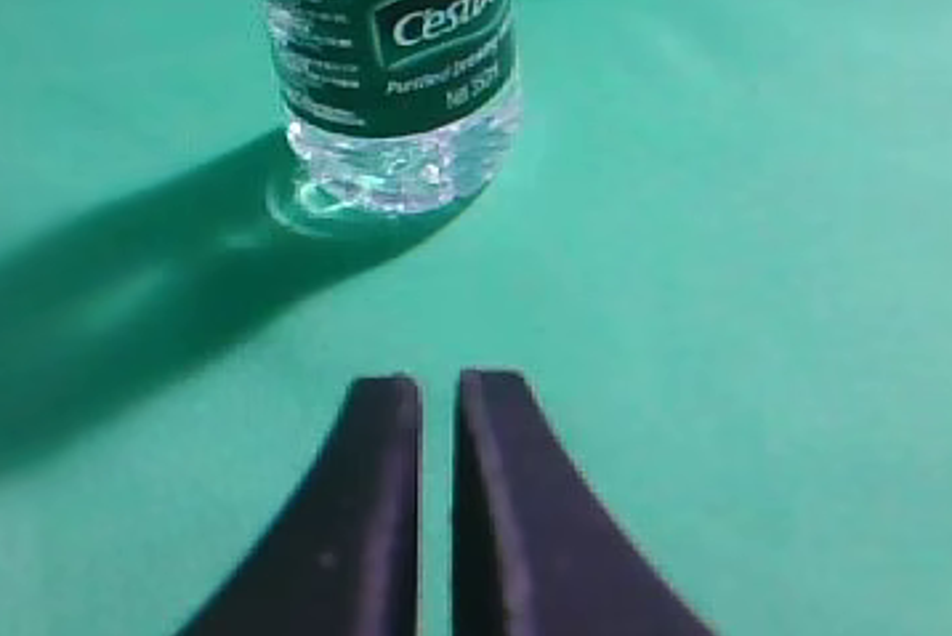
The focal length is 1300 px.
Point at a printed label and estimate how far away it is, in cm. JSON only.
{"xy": [392, 27], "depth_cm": 27.7}
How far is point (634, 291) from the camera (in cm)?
29.6
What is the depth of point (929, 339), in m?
0.27
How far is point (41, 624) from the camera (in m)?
0.25
